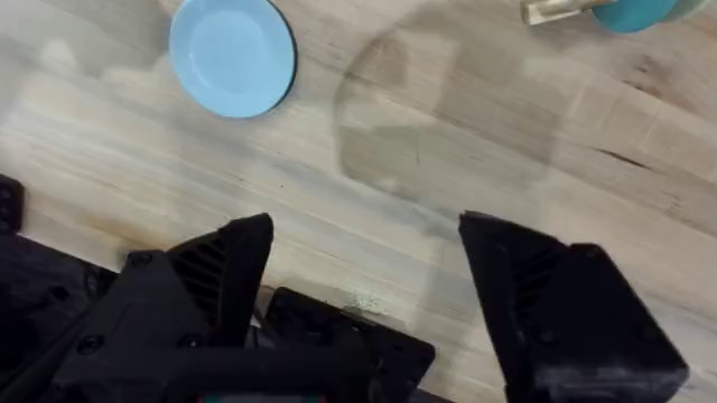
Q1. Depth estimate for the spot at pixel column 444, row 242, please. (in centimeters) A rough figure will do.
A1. 43 centimeters

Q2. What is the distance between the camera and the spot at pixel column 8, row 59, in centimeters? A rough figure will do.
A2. 40 centimeters

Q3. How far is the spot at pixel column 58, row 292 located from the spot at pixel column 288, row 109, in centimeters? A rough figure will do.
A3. 170 centimeters

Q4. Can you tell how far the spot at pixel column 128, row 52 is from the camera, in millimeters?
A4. 384 millimeters

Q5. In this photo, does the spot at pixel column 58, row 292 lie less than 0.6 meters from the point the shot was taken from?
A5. no

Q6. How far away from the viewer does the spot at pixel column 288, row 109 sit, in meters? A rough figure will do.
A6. 0.39 meters

